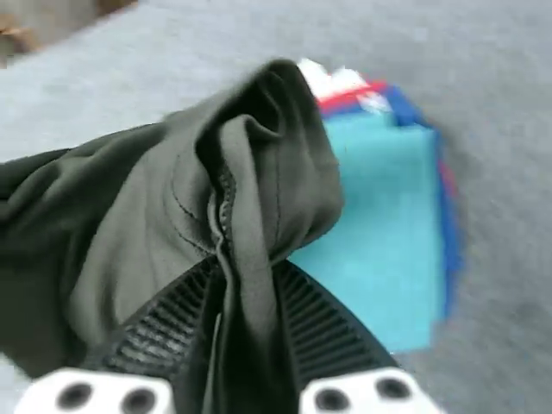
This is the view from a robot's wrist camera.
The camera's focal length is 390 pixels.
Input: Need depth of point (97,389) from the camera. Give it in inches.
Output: 3 in.
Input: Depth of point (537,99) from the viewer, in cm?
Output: Somewhere near 30 cm.
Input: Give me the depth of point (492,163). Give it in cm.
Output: Maybe 30 cm.
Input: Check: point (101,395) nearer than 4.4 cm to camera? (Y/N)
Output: N
